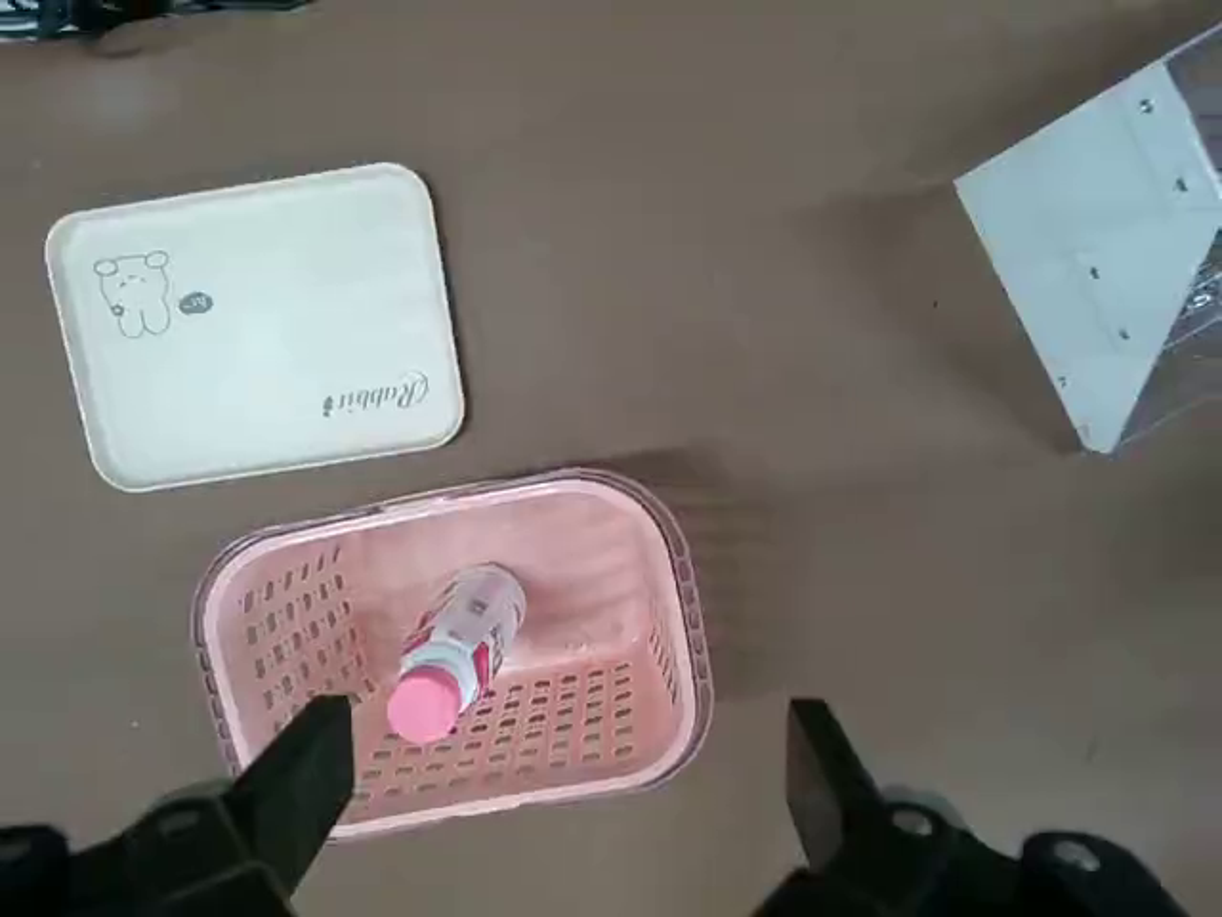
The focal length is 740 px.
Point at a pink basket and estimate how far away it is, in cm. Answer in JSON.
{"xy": [596, 707], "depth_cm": 53.6}
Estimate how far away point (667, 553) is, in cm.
42.3
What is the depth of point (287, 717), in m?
0.493
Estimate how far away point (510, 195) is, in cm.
57.3
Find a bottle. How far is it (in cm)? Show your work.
Position in the image: (468, 629)
Edges: (418, 628), (492, 680)
Span in pixels = √((492 − 418)² + (680 − 628)²) = 90 px
Real span ≈ 5.6 cm
Distance from the camera = focal length × real span ÷ span in pixels = 740 × 5.6 ÷ 90 = 46.0 cm
